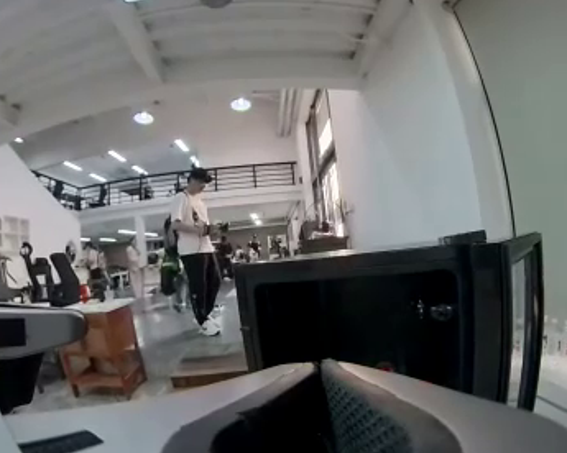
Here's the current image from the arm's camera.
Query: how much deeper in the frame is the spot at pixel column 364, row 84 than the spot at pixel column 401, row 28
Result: Behind the spot at pixel column 401, row 28, at a greater camera distance, sits the spot at pixel column 364, row 84, by 0.83 m.
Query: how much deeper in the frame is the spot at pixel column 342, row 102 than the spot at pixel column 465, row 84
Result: Behind the spot at pixel column 465, row 84, at a greater camera distance, sits the spot at pixel column 342, row 102, by 1.93 m.
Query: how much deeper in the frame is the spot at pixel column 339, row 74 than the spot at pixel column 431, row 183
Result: Behind the spot at pixel column 431, row 183, at a greater camera distance, sits the spot at pixel column 339, row 74, by 0.84 m.
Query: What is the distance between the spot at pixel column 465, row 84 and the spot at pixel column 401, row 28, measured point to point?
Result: The spot at pixel column 465, row 84 and the spot at pixel column 401, row 28 sit about 0.84 m from each other.
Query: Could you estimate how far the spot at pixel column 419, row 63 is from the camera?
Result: Relative to the camera, the spot at pixel column 419, row 63 sits at a depth of 1.42 m.
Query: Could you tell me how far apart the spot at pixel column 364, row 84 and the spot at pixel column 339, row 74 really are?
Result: Measured point to point, the spot at pixel column 364, row 84 and the spot at pixel column 339, row 74 are 0.29 m apart.
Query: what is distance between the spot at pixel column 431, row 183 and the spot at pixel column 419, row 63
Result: As the crow flies, the spot at pixel column 431, row 183 to the spot at pixel column 419, row 63 is 0.87 m.
